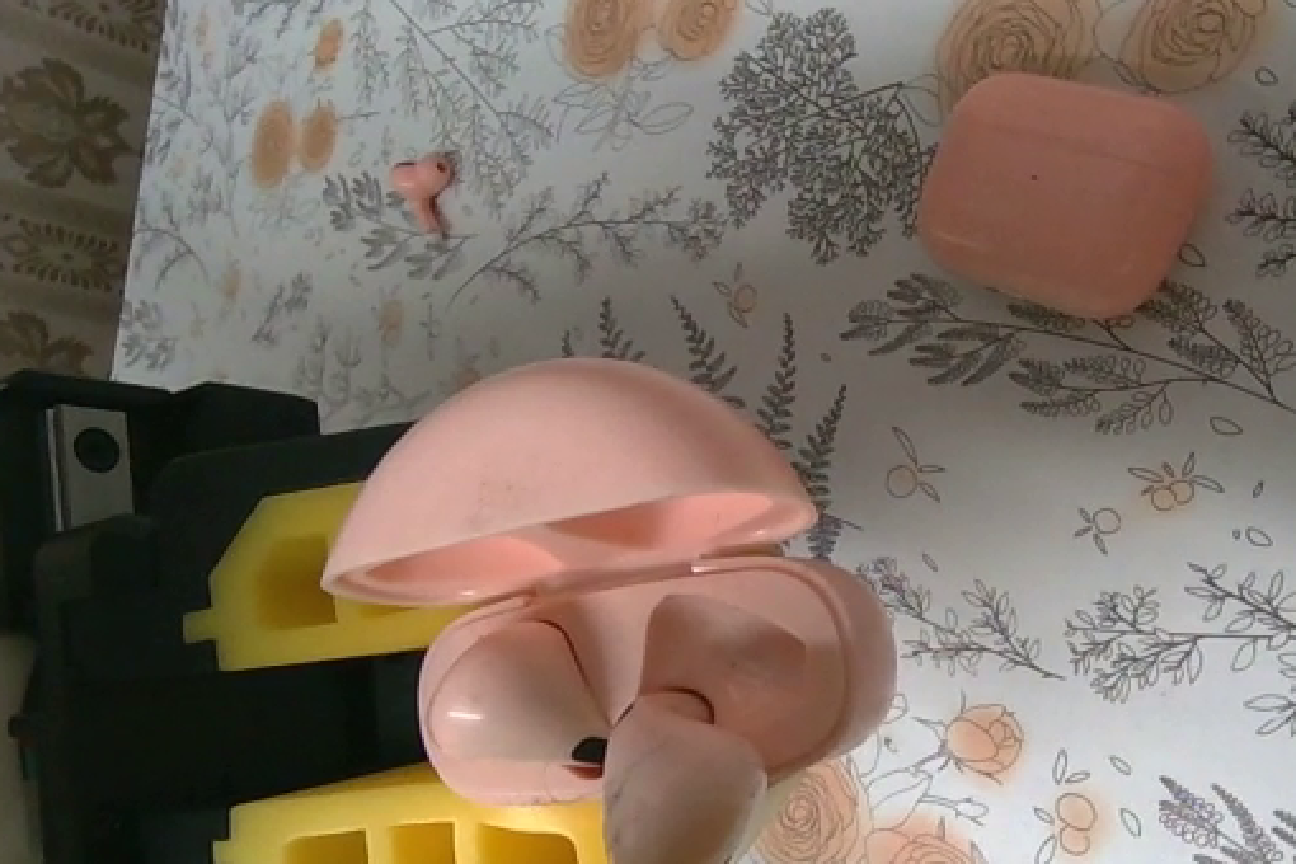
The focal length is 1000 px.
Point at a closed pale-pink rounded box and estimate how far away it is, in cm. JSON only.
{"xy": [1066, 186], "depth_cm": 20.2}
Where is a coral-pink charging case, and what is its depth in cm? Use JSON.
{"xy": [712, 621], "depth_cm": 9.7}
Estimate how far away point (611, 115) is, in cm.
31.3
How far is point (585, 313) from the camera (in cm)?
31.7
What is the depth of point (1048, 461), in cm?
22.4
